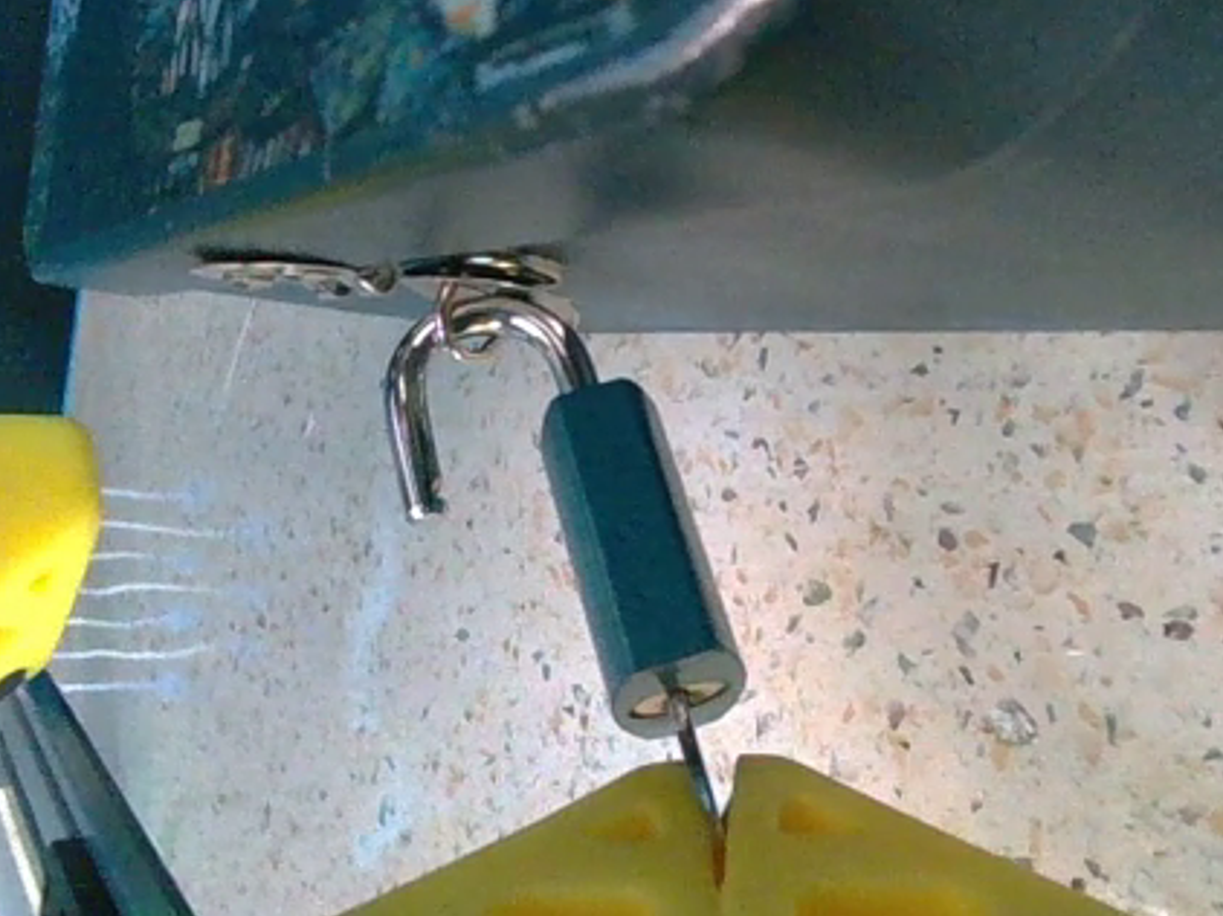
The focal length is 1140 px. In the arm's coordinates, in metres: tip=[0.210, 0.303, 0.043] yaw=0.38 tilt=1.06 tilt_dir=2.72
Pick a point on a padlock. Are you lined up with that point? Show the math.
Padlock: pixel (673, 668)
Spot straight below the gripper: (989, 793)
Offset right in the image ≈ 0.006 m (measured parallel to the ground, though from here the point appears left of the landing spot)
Offset up in the image ≈ 0.013 m
Image right, in the arm's axes = (cos(yaw), sin(yaw)) = (cos(0.38), sin(0.38)) = (0.929, 0.371)
Image up, in the arm's axes = (-sin(yaw), cos(yaw)) = (-0.371, 0.929)
Move = offset right × image right + offset up × image up = 0.006 × (0.929, 0.371) + 0.013 × (-0.371, 0.929) = (0.001, 0.014) m
Target = tip + move = (0.210, 0.303) + (0.001, 0.014) = (0.211, 0.317) m
Distance to move = √(0.001² + 0.014²) = 0.014 m
Lined up (within 0.02 m)? 0.014 < 0.02, so yes
